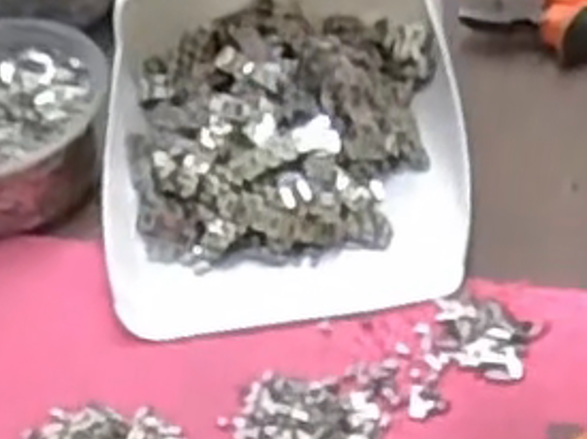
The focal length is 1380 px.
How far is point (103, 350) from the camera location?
1.828 feet

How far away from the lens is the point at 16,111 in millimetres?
633

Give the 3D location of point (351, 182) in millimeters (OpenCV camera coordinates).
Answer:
(25, -16, 587)

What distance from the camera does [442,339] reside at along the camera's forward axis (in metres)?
0.53

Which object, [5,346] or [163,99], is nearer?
[5,346]

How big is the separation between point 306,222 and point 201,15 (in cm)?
12.9

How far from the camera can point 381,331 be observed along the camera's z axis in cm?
54.6

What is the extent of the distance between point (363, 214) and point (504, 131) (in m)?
0.10

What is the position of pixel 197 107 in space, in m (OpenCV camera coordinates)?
(-0.042, -0.049, 0.603)

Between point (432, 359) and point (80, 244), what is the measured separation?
0.17 metres

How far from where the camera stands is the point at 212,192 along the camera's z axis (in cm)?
58.7

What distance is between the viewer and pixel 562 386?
20.12 inches

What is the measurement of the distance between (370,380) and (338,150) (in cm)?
11.1

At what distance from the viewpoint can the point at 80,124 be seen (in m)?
0.60

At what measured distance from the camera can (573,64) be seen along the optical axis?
655 millimetres

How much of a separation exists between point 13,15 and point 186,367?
0.22 meters

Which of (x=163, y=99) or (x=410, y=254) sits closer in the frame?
(x=410, y=254)

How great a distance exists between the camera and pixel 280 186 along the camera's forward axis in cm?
57.6

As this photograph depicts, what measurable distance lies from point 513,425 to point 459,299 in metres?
0.06

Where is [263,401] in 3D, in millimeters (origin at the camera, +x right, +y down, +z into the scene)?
(-11, 69, 525)
